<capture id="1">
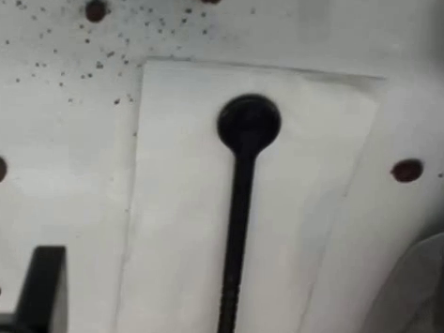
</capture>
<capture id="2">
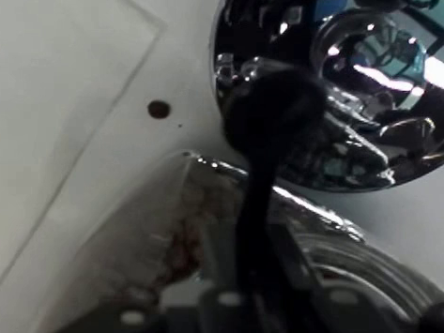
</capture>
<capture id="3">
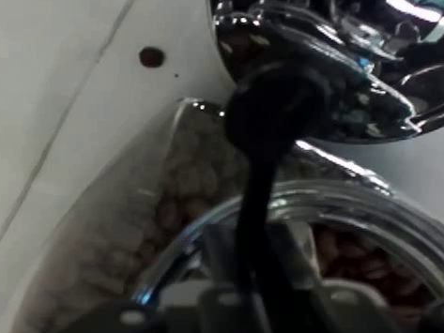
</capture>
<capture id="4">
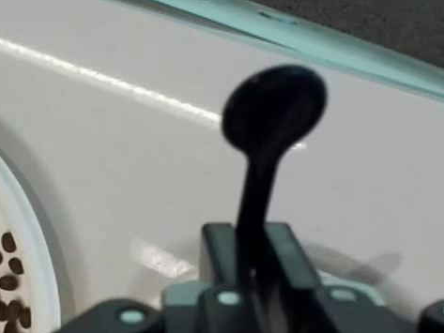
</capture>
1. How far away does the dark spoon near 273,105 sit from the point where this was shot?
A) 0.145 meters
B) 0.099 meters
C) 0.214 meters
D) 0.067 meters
A
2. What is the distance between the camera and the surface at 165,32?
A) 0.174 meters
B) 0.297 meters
B
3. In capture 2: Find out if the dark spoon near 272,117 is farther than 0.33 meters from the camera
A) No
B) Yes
A
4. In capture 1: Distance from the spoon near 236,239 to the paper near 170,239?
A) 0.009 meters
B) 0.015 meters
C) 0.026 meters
C
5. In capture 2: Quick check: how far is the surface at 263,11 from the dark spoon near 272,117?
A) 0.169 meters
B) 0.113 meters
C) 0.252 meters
A
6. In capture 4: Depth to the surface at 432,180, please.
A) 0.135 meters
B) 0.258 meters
B
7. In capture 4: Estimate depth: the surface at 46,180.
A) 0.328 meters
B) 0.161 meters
A
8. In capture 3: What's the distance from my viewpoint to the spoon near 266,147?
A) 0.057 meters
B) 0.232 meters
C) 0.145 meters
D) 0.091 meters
C
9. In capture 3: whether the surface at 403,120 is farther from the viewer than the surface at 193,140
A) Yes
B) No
A
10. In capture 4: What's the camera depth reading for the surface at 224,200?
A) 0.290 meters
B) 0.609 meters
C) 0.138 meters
A
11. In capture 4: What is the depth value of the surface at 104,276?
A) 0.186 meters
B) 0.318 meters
B
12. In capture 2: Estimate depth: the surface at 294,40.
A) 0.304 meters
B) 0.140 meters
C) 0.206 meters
A
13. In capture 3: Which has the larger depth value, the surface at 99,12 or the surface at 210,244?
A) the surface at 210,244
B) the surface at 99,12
B
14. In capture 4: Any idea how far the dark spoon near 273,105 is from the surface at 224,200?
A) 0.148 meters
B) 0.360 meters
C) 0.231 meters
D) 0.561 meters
A
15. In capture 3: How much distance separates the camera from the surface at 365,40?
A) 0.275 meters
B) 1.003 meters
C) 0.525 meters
A
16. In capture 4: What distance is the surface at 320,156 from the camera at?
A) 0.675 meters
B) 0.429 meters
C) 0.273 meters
C
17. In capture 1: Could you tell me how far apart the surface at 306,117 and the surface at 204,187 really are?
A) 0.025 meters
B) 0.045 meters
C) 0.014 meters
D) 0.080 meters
B
